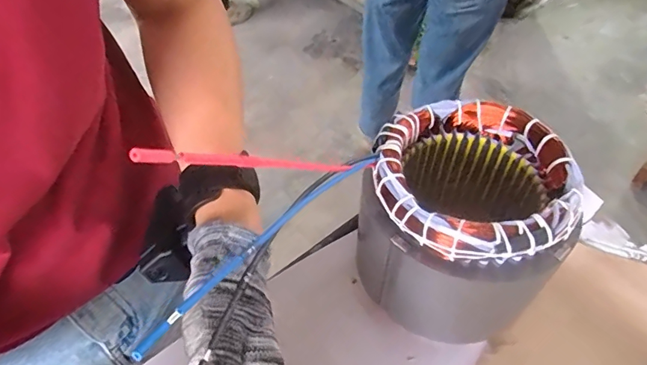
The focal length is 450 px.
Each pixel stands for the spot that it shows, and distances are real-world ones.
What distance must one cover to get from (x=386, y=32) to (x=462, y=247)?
103.6 centimetres

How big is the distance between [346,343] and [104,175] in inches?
9.74

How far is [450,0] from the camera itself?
3.203 ft

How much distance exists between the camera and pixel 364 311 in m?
0.418

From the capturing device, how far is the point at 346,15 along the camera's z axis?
2023 mm

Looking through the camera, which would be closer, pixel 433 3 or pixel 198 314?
pixel 198 314

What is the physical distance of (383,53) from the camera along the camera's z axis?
4.156 feet

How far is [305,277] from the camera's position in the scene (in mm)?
436

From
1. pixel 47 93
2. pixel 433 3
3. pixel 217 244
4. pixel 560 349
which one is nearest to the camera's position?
pixel 47 93

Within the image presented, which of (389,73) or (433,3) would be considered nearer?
(433,3)

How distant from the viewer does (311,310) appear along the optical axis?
16.69 inches

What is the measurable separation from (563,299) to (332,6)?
1909 millimetres

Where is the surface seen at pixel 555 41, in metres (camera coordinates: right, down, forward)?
(0.969, -0.588, 1.877)

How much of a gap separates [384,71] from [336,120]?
19.42 inches

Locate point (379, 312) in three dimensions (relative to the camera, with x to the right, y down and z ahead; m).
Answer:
(0.052, 0.119, 0.415)

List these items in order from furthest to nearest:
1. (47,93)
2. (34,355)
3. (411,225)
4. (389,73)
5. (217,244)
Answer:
(389,73) > (34,355) > (411,225) > (217,244) > (47,93)

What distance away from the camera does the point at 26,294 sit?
0.284m

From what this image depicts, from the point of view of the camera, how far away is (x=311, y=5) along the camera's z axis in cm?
213.8

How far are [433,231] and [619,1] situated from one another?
2594 millimetres

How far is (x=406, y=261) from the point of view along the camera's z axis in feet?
0.993

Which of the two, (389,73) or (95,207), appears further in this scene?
(389,73)

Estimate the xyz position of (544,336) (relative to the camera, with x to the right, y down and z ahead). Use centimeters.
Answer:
(19.0, 13.2, 38.7)

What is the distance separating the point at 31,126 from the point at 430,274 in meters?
0.245
